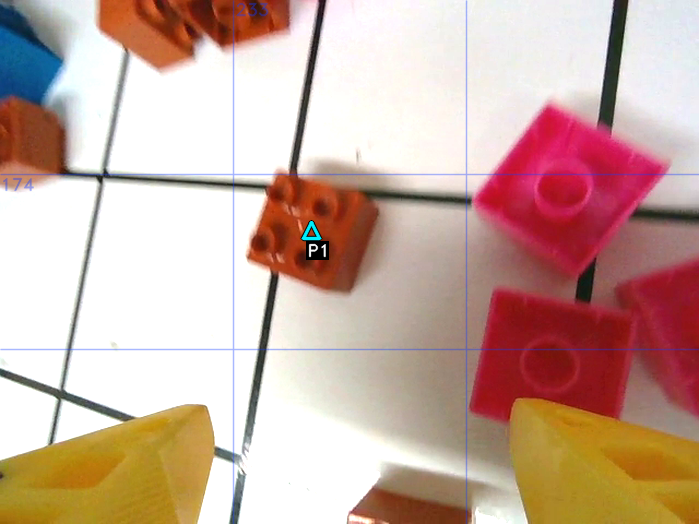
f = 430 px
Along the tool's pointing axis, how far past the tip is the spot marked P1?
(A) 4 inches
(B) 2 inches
B
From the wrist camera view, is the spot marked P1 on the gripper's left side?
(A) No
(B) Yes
B
